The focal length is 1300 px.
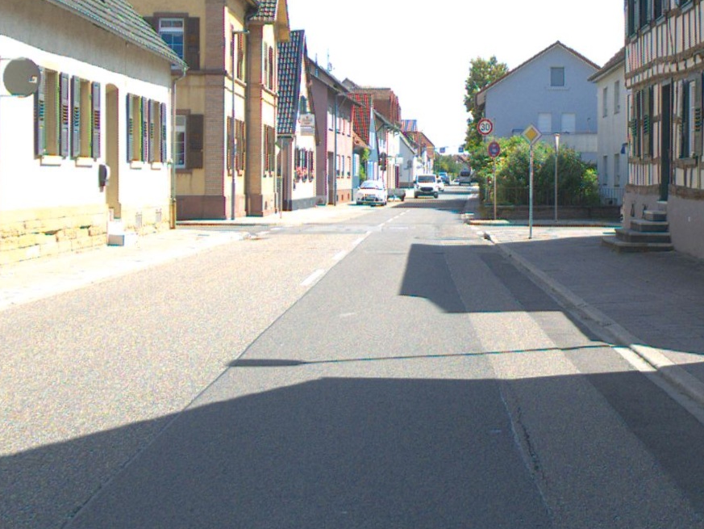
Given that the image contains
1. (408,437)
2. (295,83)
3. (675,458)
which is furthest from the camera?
(295,83)

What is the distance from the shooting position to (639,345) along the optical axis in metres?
11.9

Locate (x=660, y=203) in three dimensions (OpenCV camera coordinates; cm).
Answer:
(659, -122, 2747)

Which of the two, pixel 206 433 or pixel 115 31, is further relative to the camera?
pixel 115 31

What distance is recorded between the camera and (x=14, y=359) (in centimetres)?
1132

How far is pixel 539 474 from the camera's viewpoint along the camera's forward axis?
22.5 feet

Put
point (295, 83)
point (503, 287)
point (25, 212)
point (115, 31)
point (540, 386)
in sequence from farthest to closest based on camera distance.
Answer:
point (295, 83) → point (115, 31) → point (25, 212) → point (503, 287) → point (540, 386)

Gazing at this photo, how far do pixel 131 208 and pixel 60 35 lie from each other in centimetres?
672

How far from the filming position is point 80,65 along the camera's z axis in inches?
1044

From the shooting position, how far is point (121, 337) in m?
12.8

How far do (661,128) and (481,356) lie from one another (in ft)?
58.5

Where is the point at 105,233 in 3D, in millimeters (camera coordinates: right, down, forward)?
(-5295, -649, 28639)

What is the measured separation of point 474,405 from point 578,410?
0.73m

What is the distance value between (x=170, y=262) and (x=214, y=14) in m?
22.4

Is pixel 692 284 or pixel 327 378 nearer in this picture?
pixel 327 378

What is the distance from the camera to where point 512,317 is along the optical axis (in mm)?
14524

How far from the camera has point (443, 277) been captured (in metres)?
20.7

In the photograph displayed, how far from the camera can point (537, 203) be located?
163 ft

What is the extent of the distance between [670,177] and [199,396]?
19914mm

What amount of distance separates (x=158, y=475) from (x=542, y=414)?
2.75 metres

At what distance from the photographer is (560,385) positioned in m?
9.72

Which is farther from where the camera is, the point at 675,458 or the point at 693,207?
the point at 693,207

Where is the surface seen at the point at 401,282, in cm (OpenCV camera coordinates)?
(75, 25, 1984)
